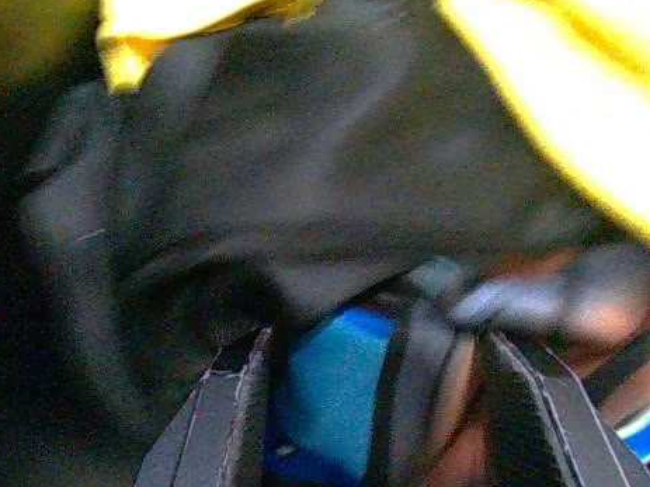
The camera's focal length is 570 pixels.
Query: I'd like the distance from the camera to the point at (393, 357).
(A) 17 millimetres (B) 31 millimetres (C) 57 millimetres (D) 103 millimetres
Result: (D) 103 millimetres
Query: How far is the point at (480, 75) from me, looking through this camera?
(A) 115 millimetres (B) 188 millimetres
Result: (A) 115 millimetres
Query: How far is the point at (544, 101) located from the point at (393, 357)?
(A) 116 millimetres (B) 54 millimetres (C) 250 millimetres (D) 539 millimetres
Result: (B) 54 millimetres
Query: Camera distance of the point at (444, 83)?
(A) 193 millimetres (B) 327 millimetres (C) 113 millimetres (D) 67 millimetres
Result: (C) 113 millimetres
